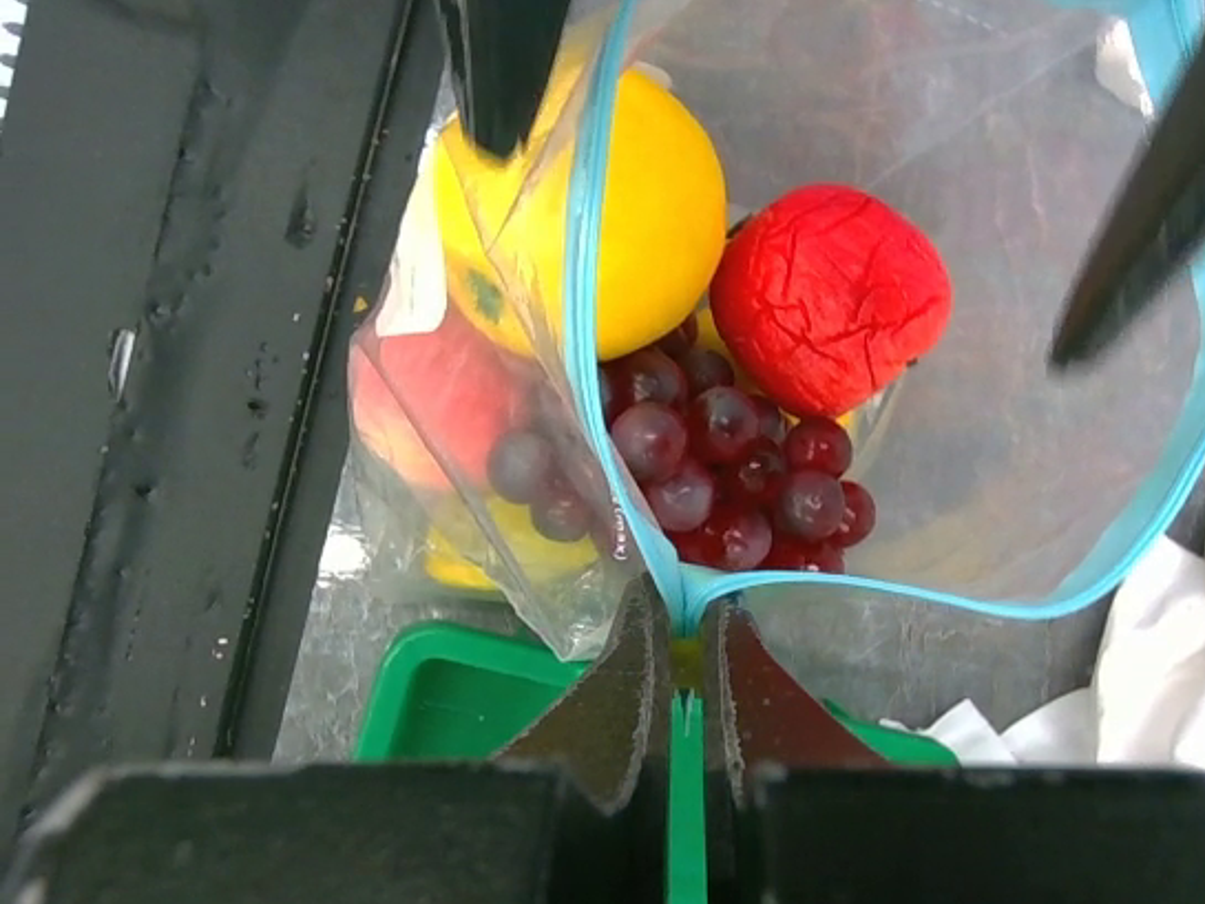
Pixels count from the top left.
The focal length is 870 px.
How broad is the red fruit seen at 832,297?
The width across the red fruit seen at 832,297 works out to 6.1 centimetres.
